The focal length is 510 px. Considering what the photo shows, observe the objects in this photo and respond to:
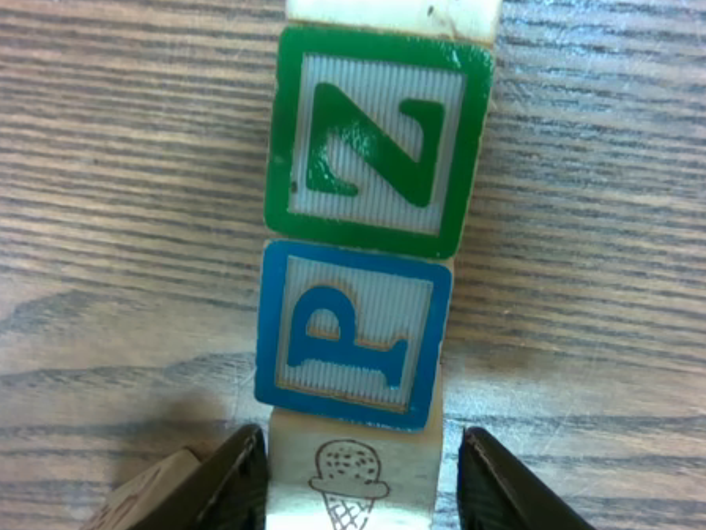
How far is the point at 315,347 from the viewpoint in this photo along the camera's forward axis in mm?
83

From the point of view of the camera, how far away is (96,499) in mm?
139

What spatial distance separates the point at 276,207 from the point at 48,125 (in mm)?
68

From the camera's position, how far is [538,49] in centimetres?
9.3

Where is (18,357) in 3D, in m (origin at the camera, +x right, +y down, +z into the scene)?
(-0.085, 0.024, 0.130)

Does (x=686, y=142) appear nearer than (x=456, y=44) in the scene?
No

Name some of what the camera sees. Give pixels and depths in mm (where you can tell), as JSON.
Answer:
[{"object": "counter", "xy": [679, 223], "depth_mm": 98}, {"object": "cone cube", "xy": [352, 478], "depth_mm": 91}, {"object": "pale cube", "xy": [394, 0]}]

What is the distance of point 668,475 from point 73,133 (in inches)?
5.98

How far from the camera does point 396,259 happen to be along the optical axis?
77 millimetres

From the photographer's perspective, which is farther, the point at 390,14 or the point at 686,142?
the point at 686,142

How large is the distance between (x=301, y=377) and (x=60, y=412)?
8.5cm

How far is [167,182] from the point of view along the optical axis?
0.111 m

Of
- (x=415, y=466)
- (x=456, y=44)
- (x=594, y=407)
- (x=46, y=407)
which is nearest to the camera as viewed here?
(x=456, y=44)

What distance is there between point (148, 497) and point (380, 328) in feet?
0.242

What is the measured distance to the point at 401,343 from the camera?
80 mm

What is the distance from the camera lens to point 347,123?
0.072 m

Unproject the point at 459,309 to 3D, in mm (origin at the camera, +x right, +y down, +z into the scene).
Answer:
(23, 10, 109)

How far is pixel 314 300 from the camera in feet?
0.265
